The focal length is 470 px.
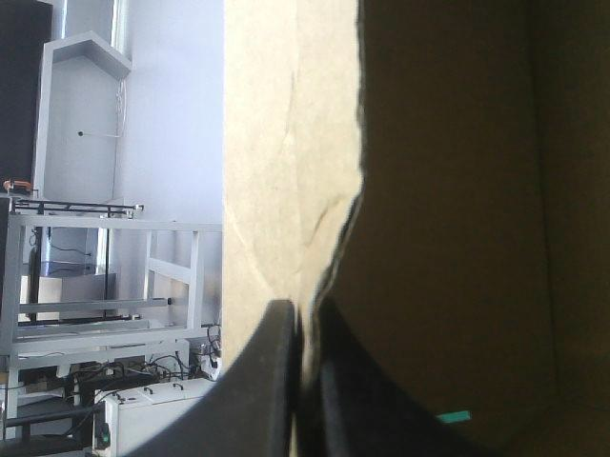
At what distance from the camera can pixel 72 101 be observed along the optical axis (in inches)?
159.42

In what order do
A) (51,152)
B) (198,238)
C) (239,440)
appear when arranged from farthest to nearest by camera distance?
(51,152) > (198,238) > (239,440)

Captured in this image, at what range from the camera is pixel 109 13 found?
4.141m

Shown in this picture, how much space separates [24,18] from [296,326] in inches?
177.05

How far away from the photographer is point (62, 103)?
4.002 metres

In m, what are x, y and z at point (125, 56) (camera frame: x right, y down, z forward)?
(-1.531, -1.298, 4.142)

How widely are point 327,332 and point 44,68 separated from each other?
4395 mm

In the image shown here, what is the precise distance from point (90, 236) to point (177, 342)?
164.7 centimetres

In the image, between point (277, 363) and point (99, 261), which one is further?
point (99, 261)

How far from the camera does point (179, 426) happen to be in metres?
0.066

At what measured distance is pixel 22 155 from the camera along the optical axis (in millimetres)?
3682

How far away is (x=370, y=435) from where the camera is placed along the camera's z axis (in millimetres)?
62

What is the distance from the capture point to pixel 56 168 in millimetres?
3948

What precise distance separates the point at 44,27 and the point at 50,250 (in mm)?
1810

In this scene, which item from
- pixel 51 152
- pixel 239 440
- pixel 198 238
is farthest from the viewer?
pixel 51 152

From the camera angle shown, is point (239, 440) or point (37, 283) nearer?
point (239, 440)

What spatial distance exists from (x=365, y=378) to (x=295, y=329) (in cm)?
2.4

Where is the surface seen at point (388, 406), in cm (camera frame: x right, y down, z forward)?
(1.3, 3.0, 7.1)

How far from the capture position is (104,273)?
4069 millimetres

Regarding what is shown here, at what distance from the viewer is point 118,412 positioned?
7.420 ft

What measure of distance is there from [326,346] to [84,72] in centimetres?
458.5

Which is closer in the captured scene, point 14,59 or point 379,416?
point 379,416

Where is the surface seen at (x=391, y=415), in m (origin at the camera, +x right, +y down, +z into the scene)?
(0.013, 0.030, 0.068)
